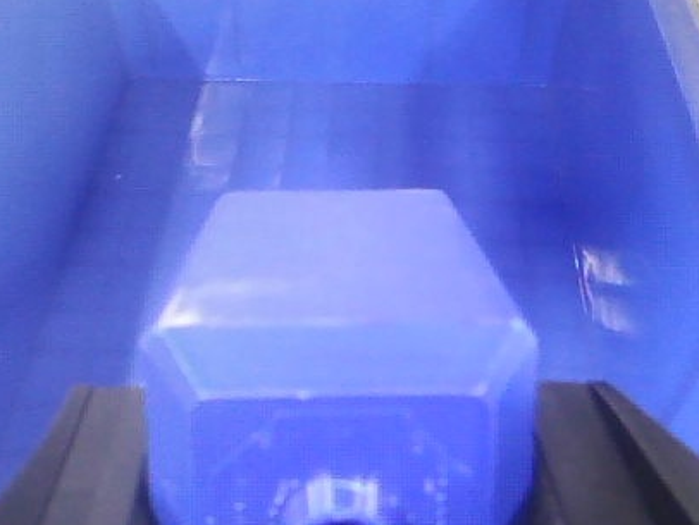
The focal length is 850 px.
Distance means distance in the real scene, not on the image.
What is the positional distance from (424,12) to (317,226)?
0.489 metres

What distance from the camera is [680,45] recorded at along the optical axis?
377 mm

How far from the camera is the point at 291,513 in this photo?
8.7 centimetres

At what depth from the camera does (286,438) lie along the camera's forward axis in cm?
8.3

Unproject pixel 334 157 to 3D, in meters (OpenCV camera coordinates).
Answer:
(-0.010, -0.070, 0.562)

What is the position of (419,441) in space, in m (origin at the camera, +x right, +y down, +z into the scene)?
(0.007, 0.017, 0.085)

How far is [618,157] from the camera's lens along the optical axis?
43.8 cm

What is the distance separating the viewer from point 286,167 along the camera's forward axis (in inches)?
21.91

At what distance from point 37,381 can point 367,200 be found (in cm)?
37.8

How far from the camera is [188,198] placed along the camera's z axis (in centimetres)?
53.9

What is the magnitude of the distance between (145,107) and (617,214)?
33.0cm

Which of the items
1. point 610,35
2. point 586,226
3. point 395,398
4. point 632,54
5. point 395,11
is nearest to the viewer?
point 395,398

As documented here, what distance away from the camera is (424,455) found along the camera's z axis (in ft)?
0.280

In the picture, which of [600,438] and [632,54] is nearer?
[600,438]

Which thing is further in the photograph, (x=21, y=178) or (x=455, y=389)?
(x=21, y=178)

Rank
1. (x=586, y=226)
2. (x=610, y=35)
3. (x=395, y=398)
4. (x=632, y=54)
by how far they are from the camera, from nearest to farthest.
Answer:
1. (x=395, y=398)
2. (x=632, y=54)
3. (x=610, y=35)
4. (x=586, y=226)

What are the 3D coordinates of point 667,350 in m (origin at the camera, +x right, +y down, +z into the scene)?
(0.133, 0.037, 0.365)

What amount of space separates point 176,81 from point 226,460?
1.835ft

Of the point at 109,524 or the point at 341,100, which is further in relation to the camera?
the point at 341,100

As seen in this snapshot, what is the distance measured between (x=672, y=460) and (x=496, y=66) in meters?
0.537

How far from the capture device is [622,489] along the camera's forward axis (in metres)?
0.089

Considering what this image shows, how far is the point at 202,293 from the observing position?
0.307ft
